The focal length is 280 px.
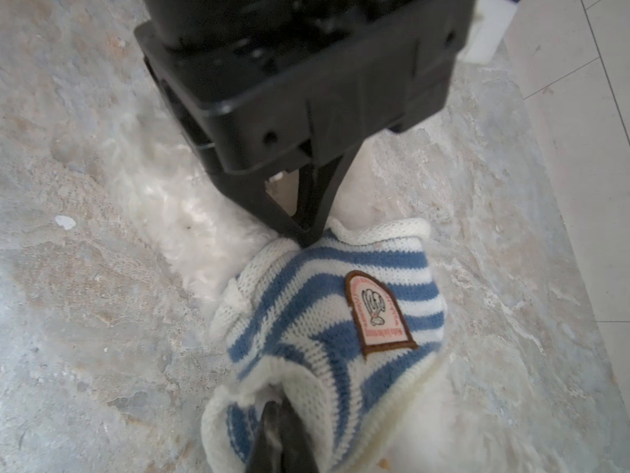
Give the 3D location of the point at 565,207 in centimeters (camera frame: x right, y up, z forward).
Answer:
(36.9, 3.8, 48.7)

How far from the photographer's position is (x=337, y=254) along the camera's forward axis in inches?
5.66

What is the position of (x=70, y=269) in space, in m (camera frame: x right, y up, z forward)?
(-0.131, -0.016, 0.131)

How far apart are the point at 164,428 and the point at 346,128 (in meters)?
0.17

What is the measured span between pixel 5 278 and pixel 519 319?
1.495 ft

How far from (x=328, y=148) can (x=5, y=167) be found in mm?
174

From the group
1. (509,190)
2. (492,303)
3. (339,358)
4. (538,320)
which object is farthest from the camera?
(509,190)

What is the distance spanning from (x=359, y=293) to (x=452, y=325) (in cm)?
20.3

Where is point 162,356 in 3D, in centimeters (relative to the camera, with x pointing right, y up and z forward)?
(-8.9, -6.5, 14.6)

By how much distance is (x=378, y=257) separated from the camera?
5.94 inches

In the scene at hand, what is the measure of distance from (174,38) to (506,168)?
0.44 meters

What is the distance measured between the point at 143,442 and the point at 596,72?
0.63 meters

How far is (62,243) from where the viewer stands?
13.1cm

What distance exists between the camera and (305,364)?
92 millimetres

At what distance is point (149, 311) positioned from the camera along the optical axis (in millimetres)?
147

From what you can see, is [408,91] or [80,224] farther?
[80,224]

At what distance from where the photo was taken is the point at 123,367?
135mm

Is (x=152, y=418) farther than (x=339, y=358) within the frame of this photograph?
Yes

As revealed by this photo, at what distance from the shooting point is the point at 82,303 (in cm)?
13.1

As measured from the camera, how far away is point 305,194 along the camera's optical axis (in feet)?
0.47

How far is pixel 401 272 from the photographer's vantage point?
0.15 meters

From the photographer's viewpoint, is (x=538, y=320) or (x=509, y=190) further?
(x=509, y=190)

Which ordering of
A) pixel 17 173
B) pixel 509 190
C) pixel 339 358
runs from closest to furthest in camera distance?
1. pixel 339 358
2. pixel 17 173
3. pixel 509 190
